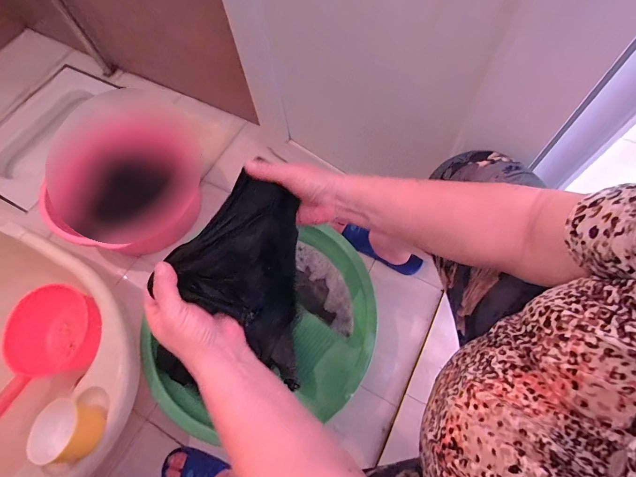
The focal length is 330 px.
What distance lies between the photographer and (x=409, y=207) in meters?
0.39

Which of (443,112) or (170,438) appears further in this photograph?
(170,438)

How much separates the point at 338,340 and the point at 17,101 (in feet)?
5.04

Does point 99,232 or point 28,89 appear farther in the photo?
point 28,89

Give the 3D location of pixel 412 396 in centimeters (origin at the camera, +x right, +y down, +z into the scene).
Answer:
(21.3, 35.7, 75.0)

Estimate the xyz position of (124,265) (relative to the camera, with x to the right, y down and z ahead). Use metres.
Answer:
(-0.549, 0.076, 0.941)

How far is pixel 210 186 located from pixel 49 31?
1.17 meters

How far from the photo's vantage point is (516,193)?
362mm

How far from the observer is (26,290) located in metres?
1.01

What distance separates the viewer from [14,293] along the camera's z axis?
3.243ft

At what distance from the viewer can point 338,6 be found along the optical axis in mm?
549

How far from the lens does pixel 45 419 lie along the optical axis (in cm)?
56.0

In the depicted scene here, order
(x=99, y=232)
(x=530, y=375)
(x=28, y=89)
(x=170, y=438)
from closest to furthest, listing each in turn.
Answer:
(x=530, y=375) → (x=170, y=438) → (x=99, y=232) → (x=28, y=89)

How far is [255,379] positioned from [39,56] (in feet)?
5.78

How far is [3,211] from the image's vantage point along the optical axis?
1.06 meters

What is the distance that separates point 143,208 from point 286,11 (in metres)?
0.71

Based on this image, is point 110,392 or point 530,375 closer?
point 530,375

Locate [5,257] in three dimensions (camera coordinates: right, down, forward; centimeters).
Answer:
(-96.8, 6.0, 102.7)

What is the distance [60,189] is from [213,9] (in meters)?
0.65

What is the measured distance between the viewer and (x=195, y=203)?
100.0 centimetres

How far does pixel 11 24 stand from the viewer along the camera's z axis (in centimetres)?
140.7

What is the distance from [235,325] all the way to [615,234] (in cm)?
34.9

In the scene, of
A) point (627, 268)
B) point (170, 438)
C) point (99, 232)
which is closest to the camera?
point (627, 268)
